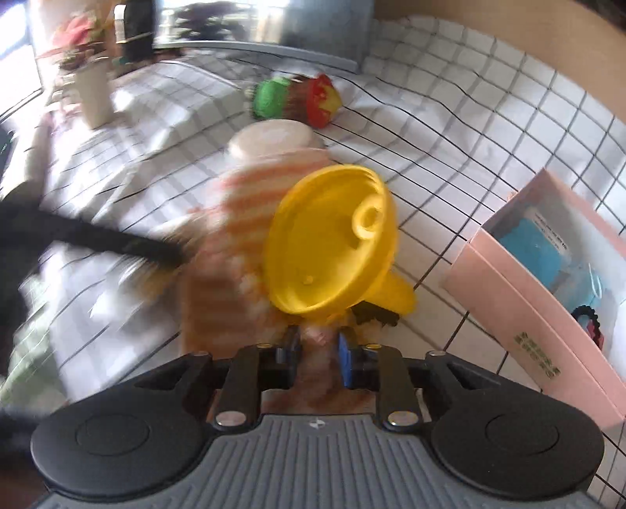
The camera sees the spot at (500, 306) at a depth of 17.7 centimeters.
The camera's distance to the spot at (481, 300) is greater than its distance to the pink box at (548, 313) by 4.8 centimeters.
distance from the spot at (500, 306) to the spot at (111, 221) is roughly 37.0 centimeters
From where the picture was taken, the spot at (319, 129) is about 36.9 centimeters away.
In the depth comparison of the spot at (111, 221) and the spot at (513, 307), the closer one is the spot at (513, 307).
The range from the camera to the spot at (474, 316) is 20.5 centimeters.
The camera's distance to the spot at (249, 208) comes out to 18.9 centimeters.
